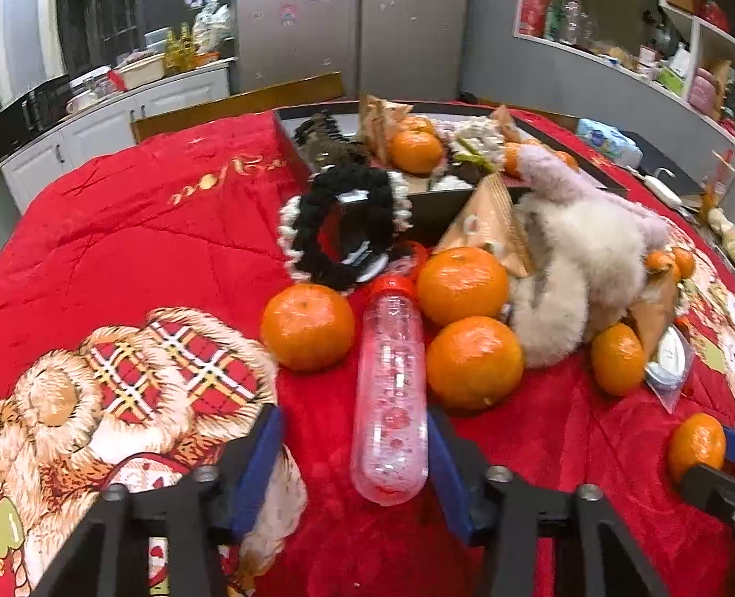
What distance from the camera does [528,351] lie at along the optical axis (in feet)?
0.363

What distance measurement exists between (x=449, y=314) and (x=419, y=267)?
0.034 m

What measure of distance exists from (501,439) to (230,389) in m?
0.115

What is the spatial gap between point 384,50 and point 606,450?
1.351 meters

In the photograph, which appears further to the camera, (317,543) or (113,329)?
(113,329)

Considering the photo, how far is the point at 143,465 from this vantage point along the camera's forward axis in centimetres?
9.4

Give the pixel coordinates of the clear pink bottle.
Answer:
(391, 387)

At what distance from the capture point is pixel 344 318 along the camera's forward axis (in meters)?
0.133

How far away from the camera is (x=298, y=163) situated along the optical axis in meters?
0.209

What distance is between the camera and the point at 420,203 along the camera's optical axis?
16.8 centimetres

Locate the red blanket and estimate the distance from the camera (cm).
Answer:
(137,201), 23.0 cm

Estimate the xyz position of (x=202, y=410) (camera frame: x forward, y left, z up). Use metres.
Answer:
(0.115, 0.068, -0.045)

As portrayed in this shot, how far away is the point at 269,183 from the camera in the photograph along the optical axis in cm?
23.8

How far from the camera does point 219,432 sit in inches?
4.33

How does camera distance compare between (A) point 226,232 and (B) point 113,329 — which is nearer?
(B) point 113,329

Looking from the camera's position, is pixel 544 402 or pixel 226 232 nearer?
pixel 544 402

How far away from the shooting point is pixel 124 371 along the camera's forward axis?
12.2 centimetres

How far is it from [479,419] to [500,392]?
20 mm

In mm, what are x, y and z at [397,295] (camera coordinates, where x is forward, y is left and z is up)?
(141, -13, 1)
